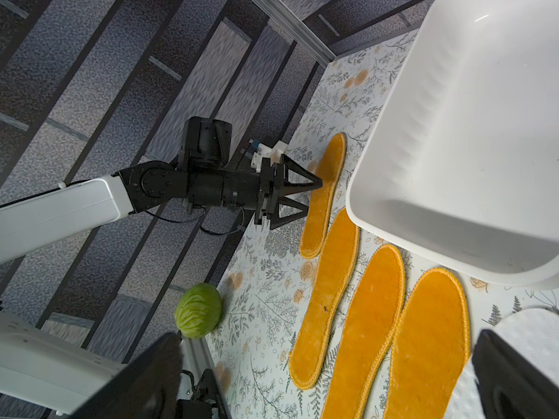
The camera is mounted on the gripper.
Quick check: fingertips to the orange insole at (x=378, y=298), along the approach axis, how far? Use centimetres.
19.2

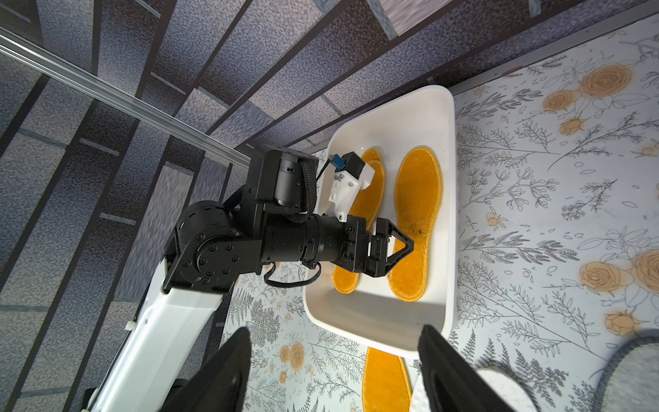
Quick check: fingertips to the fuzzy orange foot-shaped insole at (x=417, y=192), along the approach axis, how far? Use centimetres.
28.4

